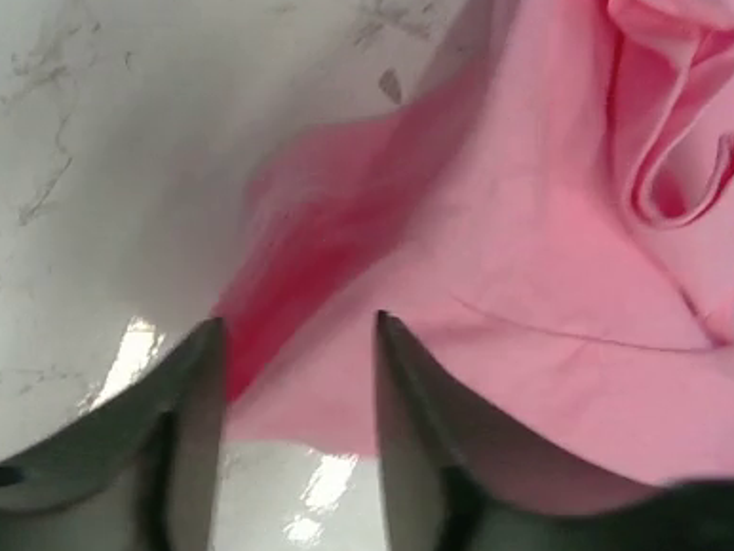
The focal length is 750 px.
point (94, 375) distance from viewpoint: 20.0 centimeters
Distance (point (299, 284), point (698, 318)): 16.6 centimeters
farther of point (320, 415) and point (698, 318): point (698, 318)
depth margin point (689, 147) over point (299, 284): 5.3 centimeters
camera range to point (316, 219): 20.4 centimeters
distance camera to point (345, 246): 20.3 centimeters
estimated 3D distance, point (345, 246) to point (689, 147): 12.6 centimeters
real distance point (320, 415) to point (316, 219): 6.0 centimeters
